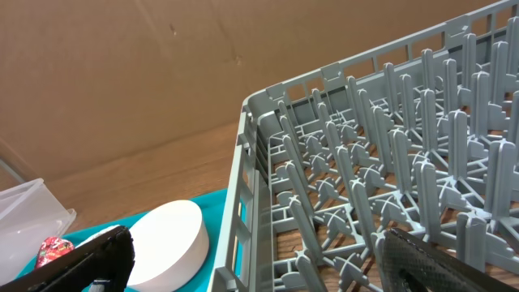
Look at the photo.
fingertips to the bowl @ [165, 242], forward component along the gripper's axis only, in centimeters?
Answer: Looking down the gripper's axis, the fingertips are behind the bowl @ [165, 242] by 16 centimeters.
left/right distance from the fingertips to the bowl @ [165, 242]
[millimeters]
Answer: With respect to the gripper tips, the lateral displacement of the bowl @ [165, 242] is 107 millimeters to the left.
